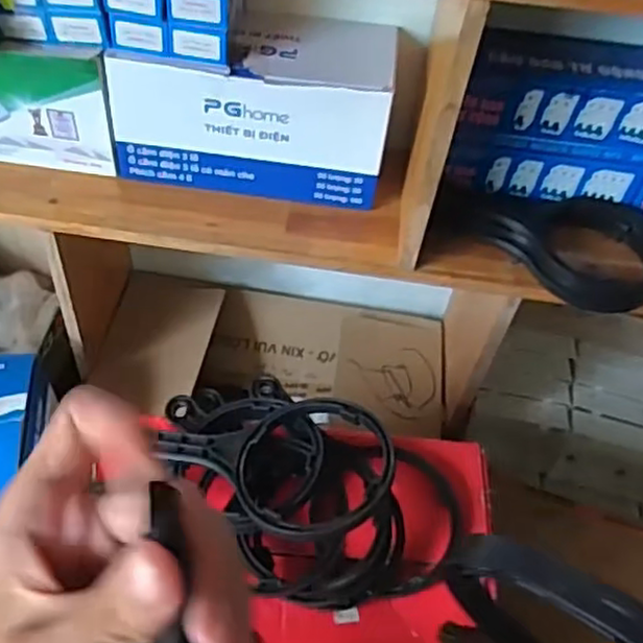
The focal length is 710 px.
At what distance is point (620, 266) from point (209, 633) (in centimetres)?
69.4

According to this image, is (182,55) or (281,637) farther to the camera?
(182,55)

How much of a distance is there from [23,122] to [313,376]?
0.499 metres

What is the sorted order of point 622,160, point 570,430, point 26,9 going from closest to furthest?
point 26,9 < point 622,160 < point 570,430

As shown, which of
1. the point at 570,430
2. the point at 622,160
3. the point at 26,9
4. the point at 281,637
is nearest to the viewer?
the point at 281,637

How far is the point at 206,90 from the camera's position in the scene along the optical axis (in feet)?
2.268

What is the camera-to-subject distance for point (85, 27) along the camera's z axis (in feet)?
2.171

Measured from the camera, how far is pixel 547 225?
80.0 cm

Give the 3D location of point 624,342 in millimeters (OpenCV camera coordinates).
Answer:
(430, 30, 1043)

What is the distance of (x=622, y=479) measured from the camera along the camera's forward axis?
1017mm

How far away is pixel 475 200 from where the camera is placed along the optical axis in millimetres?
770

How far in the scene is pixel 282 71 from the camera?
687 millimetres

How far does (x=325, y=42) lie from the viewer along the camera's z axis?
2.363 ft

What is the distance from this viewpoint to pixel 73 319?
0.856 metres

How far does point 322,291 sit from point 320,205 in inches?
11.30

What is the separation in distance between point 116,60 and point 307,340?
48.7cm

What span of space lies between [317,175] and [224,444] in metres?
0.309

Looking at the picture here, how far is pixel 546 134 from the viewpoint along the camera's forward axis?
727mm

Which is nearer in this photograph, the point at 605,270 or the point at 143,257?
the point at 605,270

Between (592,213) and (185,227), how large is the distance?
439 mm

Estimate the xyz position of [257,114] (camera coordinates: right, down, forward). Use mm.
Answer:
(-65, -207, 705)

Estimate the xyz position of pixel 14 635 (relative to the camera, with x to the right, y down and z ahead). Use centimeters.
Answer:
(-8.7, 8.8, 19.7)

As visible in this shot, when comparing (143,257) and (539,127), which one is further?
(143,257)
